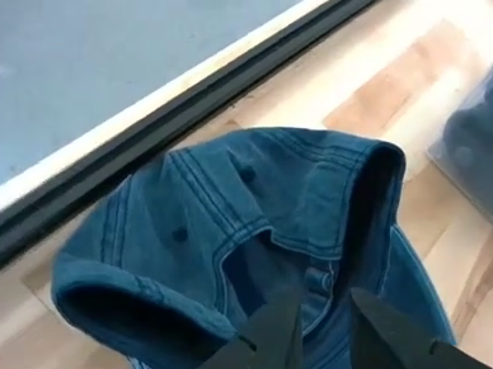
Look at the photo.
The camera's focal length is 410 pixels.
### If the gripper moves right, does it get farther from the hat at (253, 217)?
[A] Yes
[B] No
A

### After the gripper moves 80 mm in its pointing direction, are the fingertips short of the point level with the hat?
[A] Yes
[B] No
A

